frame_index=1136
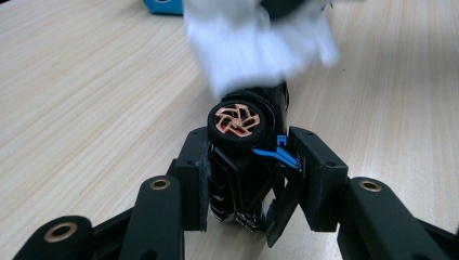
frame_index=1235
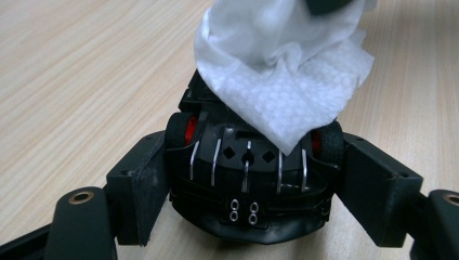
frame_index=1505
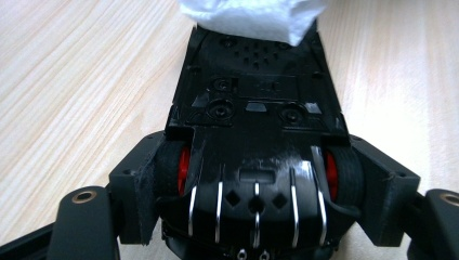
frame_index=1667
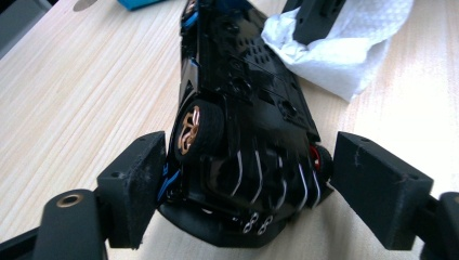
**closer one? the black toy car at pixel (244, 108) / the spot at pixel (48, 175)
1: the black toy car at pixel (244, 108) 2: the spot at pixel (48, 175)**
1

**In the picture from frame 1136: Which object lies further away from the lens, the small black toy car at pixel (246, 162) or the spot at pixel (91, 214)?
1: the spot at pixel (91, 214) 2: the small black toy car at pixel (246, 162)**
1

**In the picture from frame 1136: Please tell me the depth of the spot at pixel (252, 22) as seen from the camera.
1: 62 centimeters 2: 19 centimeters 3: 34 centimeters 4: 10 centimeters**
4

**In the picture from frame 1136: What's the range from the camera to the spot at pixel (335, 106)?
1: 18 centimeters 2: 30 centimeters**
1

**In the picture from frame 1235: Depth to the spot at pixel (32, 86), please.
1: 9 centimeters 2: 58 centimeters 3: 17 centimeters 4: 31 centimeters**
3

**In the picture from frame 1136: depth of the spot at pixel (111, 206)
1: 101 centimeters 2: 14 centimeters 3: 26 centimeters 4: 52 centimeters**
2

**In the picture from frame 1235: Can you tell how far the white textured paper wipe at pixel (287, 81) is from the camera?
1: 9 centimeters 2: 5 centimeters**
1

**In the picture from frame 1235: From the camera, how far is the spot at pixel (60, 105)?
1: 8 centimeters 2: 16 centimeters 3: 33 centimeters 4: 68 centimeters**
2

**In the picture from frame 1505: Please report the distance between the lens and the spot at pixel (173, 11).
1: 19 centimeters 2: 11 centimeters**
1

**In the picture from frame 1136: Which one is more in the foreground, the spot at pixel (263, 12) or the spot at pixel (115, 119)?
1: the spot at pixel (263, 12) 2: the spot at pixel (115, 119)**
1

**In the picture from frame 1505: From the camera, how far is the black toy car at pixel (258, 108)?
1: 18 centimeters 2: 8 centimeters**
2

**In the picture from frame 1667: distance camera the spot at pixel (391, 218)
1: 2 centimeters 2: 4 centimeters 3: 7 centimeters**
3

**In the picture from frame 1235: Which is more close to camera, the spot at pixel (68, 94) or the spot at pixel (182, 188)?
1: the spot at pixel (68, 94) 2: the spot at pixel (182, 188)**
2

